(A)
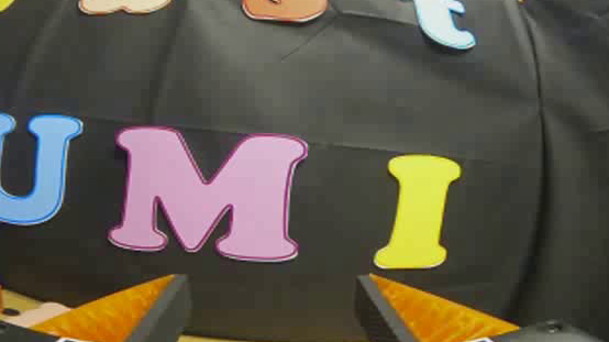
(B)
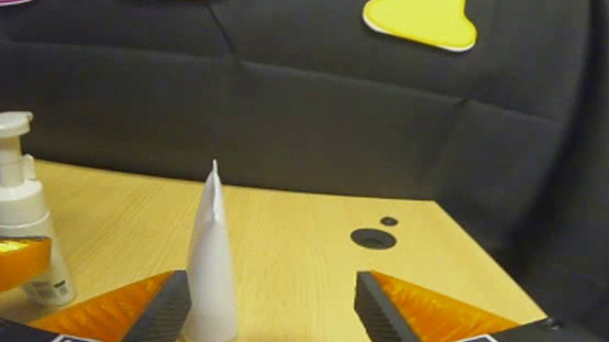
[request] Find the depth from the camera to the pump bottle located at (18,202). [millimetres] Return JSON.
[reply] {"value_mm": 141}
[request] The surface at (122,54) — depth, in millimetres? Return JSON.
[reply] {"value_mm": 360}
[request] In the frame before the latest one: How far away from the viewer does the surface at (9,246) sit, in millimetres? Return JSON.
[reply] {"value_mm": 524}
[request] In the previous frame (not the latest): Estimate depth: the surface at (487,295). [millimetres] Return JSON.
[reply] {"value_mm": 700}
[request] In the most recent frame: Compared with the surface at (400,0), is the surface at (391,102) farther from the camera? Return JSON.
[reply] {"value": true}
